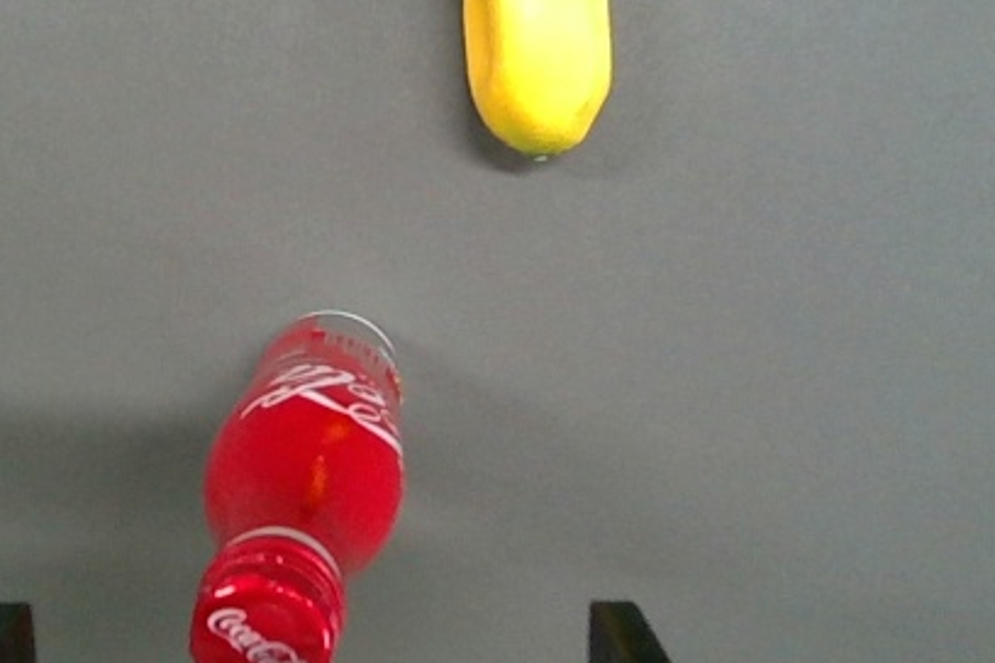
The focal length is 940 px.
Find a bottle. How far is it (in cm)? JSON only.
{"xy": [303, 491], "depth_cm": 20.9}
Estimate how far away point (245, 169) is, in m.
0.34
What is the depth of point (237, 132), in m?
0.34
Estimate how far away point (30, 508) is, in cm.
36.4
